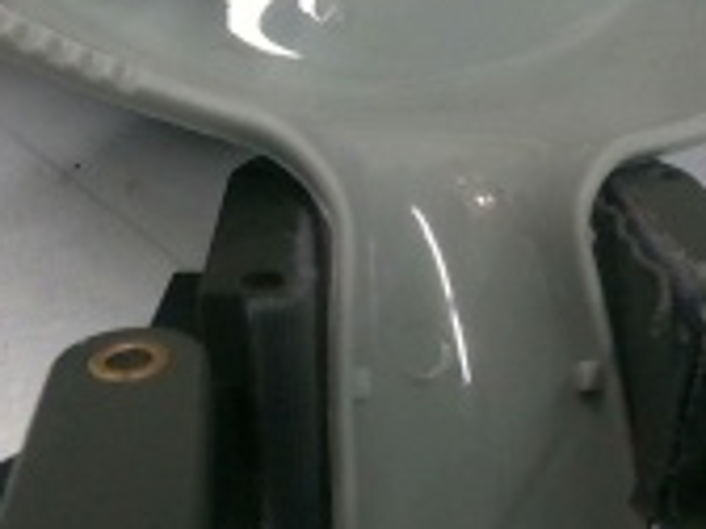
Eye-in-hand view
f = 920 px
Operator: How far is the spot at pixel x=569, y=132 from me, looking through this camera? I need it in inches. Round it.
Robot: 4 in.
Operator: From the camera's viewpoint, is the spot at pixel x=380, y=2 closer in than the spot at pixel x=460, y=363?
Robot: No.
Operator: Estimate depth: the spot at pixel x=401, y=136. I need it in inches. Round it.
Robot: 4 in.
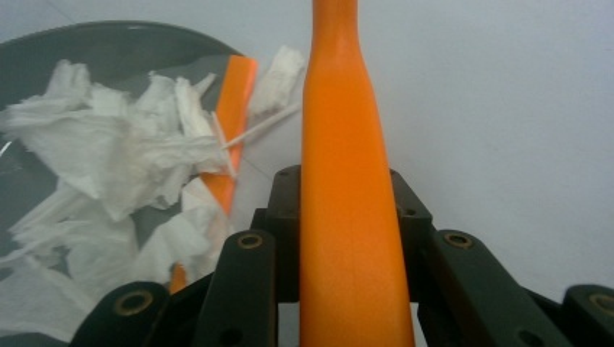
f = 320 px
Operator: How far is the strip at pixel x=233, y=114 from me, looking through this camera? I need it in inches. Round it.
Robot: 7 in.
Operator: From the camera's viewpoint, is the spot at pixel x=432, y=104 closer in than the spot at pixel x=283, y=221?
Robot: No.
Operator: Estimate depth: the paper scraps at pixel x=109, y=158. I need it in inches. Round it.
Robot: 6 in.
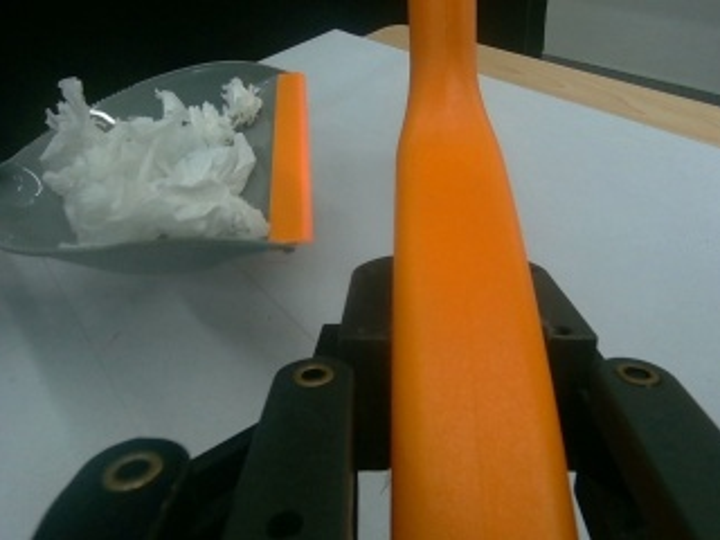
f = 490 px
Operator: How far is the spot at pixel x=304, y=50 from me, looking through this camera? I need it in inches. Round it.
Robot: 22 in.
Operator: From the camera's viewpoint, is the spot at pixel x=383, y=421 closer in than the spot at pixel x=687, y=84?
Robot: Yes.
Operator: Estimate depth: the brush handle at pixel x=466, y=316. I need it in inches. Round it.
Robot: 3 in.
